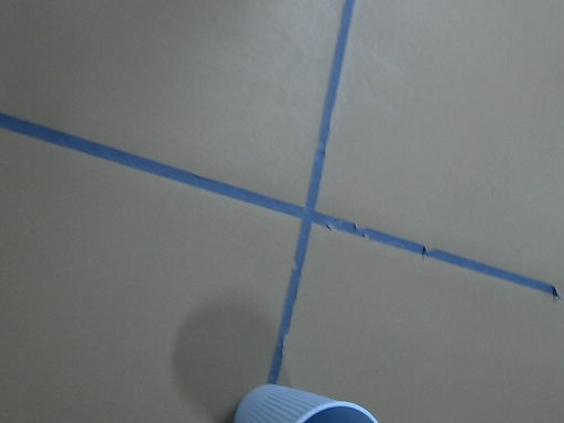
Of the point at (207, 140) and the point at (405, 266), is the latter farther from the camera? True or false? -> true
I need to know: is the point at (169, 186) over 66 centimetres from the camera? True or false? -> false
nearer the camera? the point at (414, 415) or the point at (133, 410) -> the point at (133, 410)
